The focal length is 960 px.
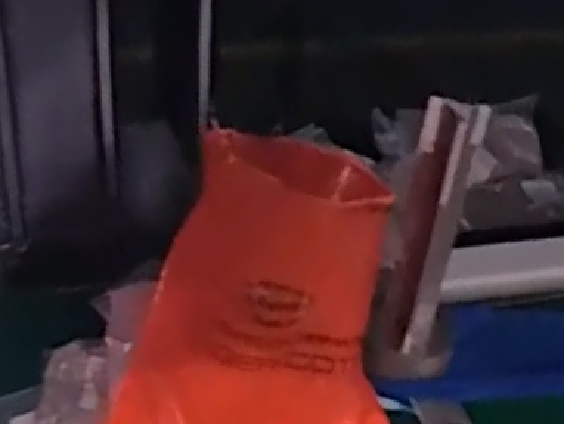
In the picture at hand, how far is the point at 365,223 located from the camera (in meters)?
0.604

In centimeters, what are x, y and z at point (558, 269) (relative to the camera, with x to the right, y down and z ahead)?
(28.9, 6.0, 99.8)

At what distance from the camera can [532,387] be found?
2.673 feet

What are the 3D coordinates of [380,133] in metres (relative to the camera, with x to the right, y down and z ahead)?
(0.139, -0.111, 1.360)

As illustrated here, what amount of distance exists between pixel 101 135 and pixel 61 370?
2.984ft

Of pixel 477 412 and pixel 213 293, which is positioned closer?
pixel 213 293

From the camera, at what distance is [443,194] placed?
0.707m

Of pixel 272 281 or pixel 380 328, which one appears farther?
pixel 380 328

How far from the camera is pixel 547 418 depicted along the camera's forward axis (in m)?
0.851

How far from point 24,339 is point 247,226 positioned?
0.282 metres

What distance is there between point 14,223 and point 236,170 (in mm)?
1096

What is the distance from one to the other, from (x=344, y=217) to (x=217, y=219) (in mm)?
101

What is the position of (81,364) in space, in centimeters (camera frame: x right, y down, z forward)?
(-16.2, 12.3, 78.6)

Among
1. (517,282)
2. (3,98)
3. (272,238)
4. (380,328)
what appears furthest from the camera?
(3,98)

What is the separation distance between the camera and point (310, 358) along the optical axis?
644 millimetres

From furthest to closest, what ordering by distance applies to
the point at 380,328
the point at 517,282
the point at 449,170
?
1. the point at 517,282
2. the point at 380,328
3. the point at 449,170

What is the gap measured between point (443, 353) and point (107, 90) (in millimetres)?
1025

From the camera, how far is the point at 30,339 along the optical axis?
2.695 ft

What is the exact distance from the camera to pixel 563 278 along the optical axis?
0.992m

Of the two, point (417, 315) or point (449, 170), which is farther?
point (417, 315)

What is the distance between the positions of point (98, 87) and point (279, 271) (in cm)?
108.1

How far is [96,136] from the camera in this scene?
1654mm

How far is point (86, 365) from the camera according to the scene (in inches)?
30.92
